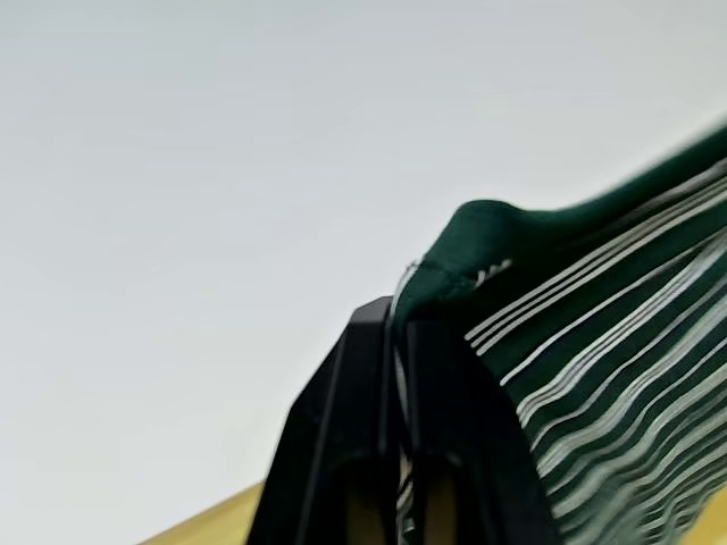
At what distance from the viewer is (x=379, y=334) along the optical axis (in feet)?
0.233

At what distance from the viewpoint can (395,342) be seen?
0.073 metres

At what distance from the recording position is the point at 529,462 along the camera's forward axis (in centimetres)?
5.5

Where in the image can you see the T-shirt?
(602, 330)
